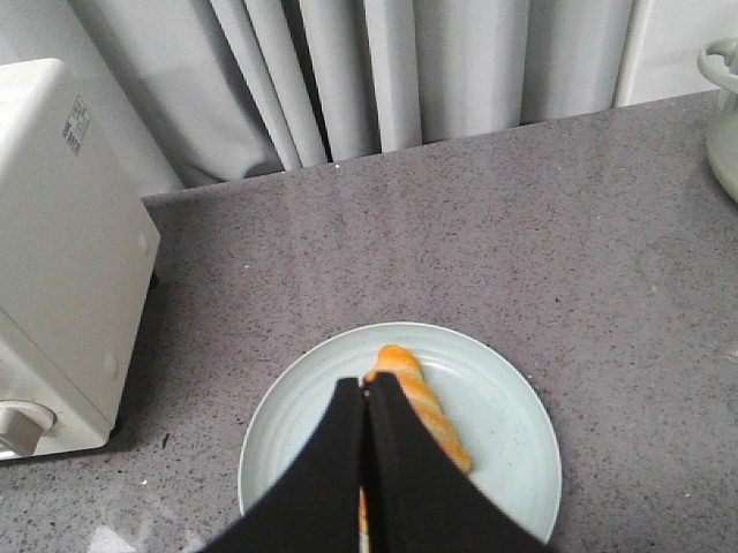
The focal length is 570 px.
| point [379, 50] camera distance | 539mm |
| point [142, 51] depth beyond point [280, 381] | 128mm |
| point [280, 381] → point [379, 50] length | 326mm |
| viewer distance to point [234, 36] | 506mm |
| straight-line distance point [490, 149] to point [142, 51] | 351mm |
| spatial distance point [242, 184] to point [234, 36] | 151mm |
